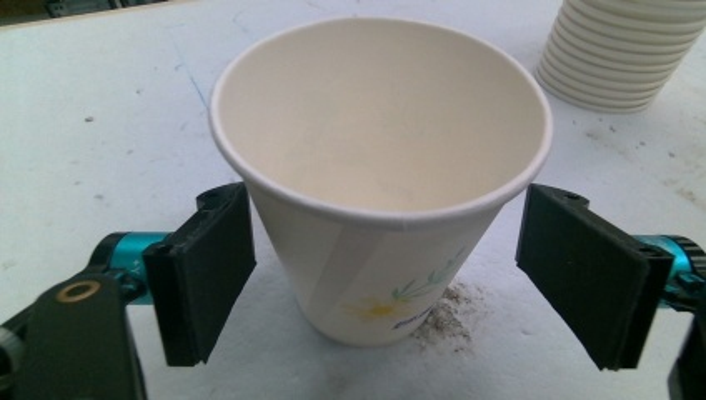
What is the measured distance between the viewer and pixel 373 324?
9.9 centimetres

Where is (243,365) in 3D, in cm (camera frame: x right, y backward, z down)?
(-3.6, -11.8, 5.4)

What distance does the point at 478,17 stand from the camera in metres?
0.31

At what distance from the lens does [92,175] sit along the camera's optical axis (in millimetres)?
174

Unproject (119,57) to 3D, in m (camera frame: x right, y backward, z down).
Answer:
(-0.165, -0.253, -0.100)

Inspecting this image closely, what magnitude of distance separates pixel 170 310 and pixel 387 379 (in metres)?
0.07

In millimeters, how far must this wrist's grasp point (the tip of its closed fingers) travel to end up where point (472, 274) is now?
52

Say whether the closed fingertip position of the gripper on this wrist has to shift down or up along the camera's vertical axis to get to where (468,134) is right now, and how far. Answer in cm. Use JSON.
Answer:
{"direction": "up", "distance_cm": 2.4}

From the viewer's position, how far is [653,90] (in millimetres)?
212

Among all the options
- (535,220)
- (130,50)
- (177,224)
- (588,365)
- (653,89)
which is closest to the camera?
(535,220)

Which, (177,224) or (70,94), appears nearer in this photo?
(177,224)

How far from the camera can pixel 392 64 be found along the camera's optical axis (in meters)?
0.10

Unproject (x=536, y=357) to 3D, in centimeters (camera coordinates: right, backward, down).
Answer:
(6.2, -12.1, 5.3)

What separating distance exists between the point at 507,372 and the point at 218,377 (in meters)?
0.09

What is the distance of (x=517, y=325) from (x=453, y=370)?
30 mm

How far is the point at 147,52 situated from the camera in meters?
0.26

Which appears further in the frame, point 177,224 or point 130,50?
point 130,50

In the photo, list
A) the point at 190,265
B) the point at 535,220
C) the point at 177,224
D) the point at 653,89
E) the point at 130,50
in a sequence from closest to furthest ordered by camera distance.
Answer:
the point at 190,265
the point at 535,220
the point at 177,224
the point at 653,89
the point at 130,50

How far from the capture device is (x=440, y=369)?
118 mm

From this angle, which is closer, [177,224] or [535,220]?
[535,220]

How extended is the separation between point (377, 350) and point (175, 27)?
0.29 metres

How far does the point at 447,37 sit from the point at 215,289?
0.270ft

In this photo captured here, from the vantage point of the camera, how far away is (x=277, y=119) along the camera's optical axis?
0.299 ft

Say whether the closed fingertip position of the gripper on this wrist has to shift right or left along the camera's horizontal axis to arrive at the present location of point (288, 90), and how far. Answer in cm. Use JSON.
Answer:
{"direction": "left", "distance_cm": 2.6}

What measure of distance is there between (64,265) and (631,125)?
0.960ft

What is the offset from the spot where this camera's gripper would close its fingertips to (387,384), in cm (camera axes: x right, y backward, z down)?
(0.1, -0.1, 5.1)

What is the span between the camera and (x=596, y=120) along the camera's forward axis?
0.694 ft
